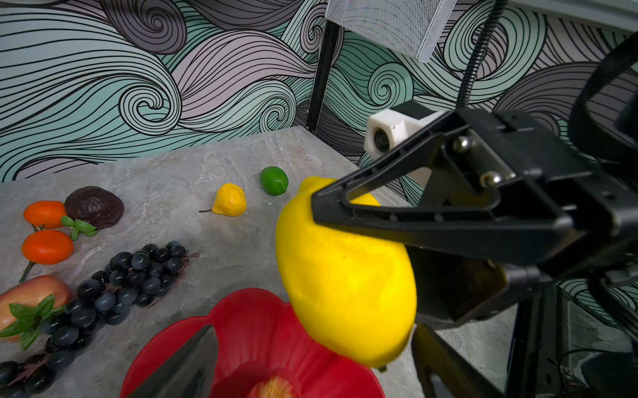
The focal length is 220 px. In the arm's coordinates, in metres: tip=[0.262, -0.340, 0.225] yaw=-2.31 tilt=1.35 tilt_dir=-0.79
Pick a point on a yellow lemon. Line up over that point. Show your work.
Yellow lemon: pixel (346, 274)
Spot straight below the gripper: (312, 334)
Offset right in the picture ≈ 0.008 m
Offset up in the picture ≈ 0.012 m
Picture right, in the arm's axes = (cos(yaw), sin(yaw)) = (cos(-2.31), sin(-2.31)) = (-0.674, -0.739)
Picture up, in the arm's axes = (-sin(yaw), cos(yaw)) = (0.739, -0.674)
Move = offset right × picture right + offset up × picture up = 0.008 × (-0.674, -0.739) + 0.012 × (0.739, -0.674) = (0.003, -0.014) m
Goal = tip + move = (0.262, -0.340) + (0.003, -0.014) = (0.265, -0.354) m
Length of the move = √(0.003² + (-0.014)²) = 0.014 m
Already lined up (within 0.02 m)? 0.014 < 0.02, so yes
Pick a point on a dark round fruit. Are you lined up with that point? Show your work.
Dark round fruit: pixel (67, 333)
Spot straight below the gripper: (312, 334)
Offset right in the picture ≈ -0.200 m
Offset up in the picture ≈ 0.055 m
Picture right, in the arm's axes = (cos(yaw), sin(yaw)) = (cos(-2.31), sin(-2.31)) = (-0.674, -0.739)
Picture up, in the arm's axes = (-sin(yaw), cos(yaw)) = (0.739, -0.674)
Move = offset right × picture right + offset up × picture up = -0.200 × (-0.674, -0.739) + 0.055 × (0.739, -0.674) = (0.175, 0.111) m
Goal = tip + move = (0.262, -0.340) + (0.175, 0.111) = (0.437, -0.229) m
Length of the move = √(0.175² + 0.111²) = 0.207 m
Lined up (within 0.02 m)? 0.207 ≥ 0.02, so no
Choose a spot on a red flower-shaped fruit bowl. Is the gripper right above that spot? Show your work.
Red flower-shaped fruit bowl: pixel (266, 346)
Spot straight below the gripper: (312, 334)
Offset right in the picture ≈ -0.010 m
Offset up in the picture ≈ 0.068 m, after correcting for the viewing angle (in raw pixels, the point is below the landing spot)
Picture right, in the arm's axes = (cos(yaw), sin(yaw)) = (cos(-2.31), sin(-2.31)) = (-0.674, -0.739)
Picture up, in the arm's axes = (-sin(yaw), cos(yaw)) = (0.739, -0.674)
Move = offset right × picture right + offset up × picture up = -0.010 × (-0.674, -0.739) + 0.068 × (0.739, -0.674) = (0.057, -0.038) m
Goal = tip + move = (0.262, -0.340) + (0.057, -0.038) = (0.319, -0.378) m
Length of the move = √(0.057² + (-0.038)²) = 0.069 m
Lined up (within 0.02 m)? 0.069 ≥ 0.02, so no
